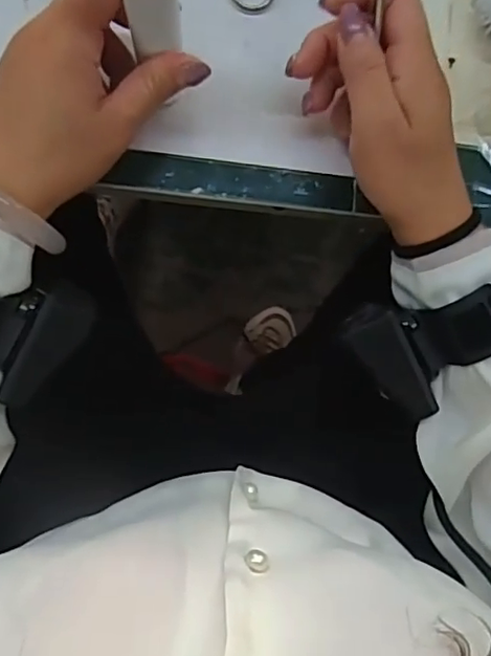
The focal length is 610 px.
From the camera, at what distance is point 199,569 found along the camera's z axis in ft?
0.792

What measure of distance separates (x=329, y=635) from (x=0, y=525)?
0.241m

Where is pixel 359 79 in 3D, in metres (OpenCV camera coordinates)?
(0.055, -0.118, 0.289)

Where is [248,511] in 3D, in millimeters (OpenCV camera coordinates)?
(2, 86, 281)

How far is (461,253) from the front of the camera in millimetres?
307

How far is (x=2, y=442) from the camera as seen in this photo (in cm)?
35.4

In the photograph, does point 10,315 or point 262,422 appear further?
point 262,422

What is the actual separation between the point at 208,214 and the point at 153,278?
146 millimetres

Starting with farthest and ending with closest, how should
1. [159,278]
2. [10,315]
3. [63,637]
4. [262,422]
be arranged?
1. [159,278]
2. [262,422]
3. [10,315]
4. [63,637]

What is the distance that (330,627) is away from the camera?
0.220 m

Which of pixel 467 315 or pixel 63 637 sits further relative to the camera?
pixel 467 315

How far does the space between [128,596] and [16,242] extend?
0.565 ft

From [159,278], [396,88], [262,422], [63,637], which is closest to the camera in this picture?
[63,637]

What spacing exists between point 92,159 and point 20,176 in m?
0.035

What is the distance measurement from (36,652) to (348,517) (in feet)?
0.651

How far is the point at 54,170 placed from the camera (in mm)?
289

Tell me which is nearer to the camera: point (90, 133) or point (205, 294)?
point (90, 133)

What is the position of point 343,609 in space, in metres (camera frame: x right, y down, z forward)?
(0.037, 0.106, 0.226)

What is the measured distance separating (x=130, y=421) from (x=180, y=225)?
66.7 centimetres

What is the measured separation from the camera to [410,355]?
0.329m

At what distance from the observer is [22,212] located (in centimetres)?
29.3

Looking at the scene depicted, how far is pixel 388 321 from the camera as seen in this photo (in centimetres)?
32.1

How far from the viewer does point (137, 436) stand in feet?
1.424
